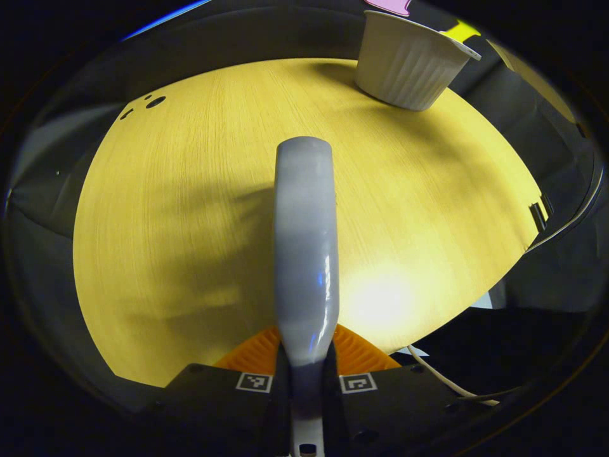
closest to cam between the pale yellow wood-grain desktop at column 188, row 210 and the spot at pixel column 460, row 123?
the pale yellow wood-grain desktop at column 188, row 210

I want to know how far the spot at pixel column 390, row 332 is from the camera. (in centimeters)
17.8 centimeters

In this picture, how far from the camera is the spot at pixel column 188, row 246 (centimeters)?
18.3 centimeters

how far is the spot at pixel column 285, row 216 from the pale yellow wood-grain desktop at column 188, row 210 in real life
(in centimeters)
14.4 centimeters

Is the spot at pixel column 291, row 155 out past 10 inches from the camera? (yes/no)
no

